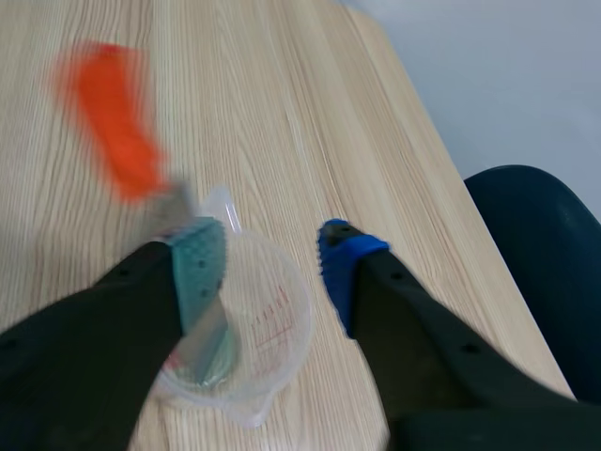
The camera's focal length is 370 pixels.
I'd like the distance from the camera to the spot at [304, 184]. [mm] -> ~371 mm
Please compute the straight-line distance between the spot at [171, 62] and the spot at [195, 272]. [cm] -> ~35 cm
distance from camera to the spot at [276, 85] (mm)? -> ~437 mm
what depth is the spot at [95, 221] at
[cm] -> ~26 cm
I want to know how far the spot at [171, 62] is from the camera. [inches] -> ~15 in
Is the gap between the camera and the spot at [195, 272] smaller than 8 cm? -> No
